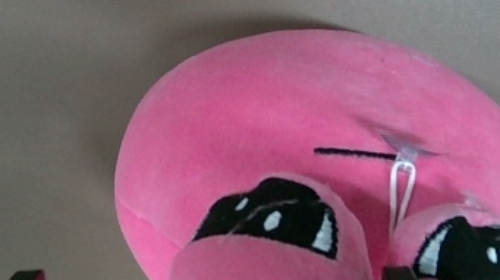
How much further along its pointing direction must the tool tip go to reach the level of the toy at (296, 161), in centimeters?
Roughly 2.4 centimeters.
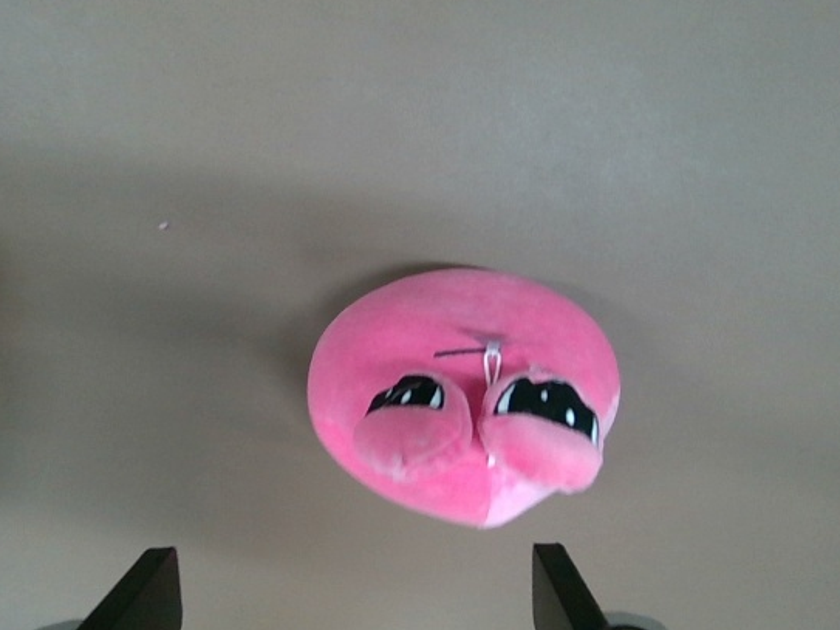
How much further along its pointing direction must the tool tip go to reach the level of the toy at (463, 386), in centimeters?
Roughly 13.1 centimeters.
